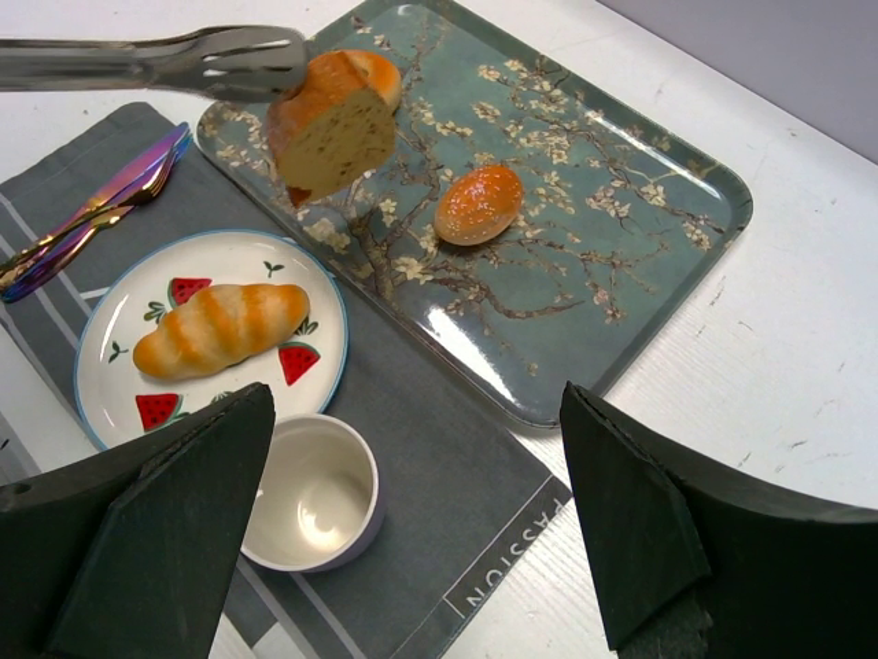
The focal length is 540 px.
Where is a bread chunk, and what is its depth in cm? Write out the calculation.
Location: (329, 131)
Edge pixels: (272, 151), (381, 97)
Span in the image = sqrt((381 - 272)^2 + (151 - 97)^2) = 122 px
Actual span: about 7.6 cm
Depth = focal length * actual span / span in the image = 540 * 7.6 / 122 = 33.6 cm
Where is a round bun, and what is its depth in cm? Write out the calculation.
Location: (478, 203)
Edge pixels: (435, 233), (520, 182)
Span in the image = sqrt((520 - 435)^2 + (233 - 182)^2) = 99 px
Actual span: about 8.1 cm
Depth = focal length * actual span / span in the image = 540 * 8.1 / 99 = 44.2 cm
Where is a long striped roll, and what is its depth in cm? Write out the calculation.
Location: (220, 330)
Edge pixels: (134, 364), (303, 289)
Span in the image = sqrt((303 - 134)^2 + (364 - 289)^2) = 185 px
Actual span: about 13.3 cm
Depth = focal length * actual span / span in the image = 540 * 13.3 / 185 = 38.8 cm
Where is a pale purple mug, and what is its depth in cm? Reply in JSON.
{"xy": [313, 494], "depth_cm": 37.1}
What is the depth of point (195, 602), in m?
0.100
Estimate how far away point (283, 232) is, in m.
0.467
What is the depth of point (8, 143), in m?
0.516
